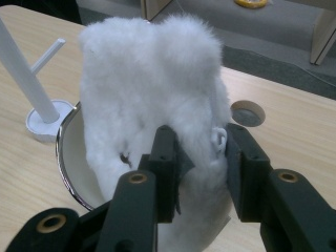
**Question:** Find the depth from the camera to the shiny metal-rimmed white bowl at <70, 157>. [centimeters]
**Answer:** about 18.8 centimeters

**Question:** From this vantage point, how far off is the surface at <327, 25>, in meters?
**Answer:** about 1.263 meters

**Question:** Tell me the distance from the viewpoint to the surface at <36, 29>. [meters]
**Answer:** about 0.443 meters

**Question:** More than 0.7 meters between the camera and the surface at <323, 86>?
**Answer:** yes

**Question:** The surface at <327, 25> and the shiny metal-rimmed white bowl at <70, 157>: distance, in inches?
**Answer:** about 62.6 inches

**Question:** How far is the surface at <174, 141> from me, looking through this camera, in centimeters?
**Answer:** about 8.8 centimeters

